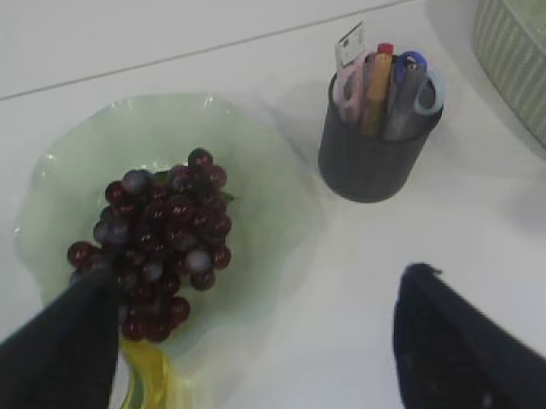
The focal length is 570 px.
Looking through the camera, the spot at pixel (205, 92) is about 543 mm away.
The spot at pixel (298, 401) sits 429 mm from the camera.
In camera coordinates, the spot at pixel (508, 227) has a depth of 491 mm.
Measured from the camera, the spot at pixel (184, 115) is 479 mm away.
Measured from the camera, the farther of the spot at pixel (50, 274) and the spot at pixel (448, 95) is the spot at pixel (448, 95).
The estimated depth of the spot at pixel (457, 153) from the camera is 521 mm.
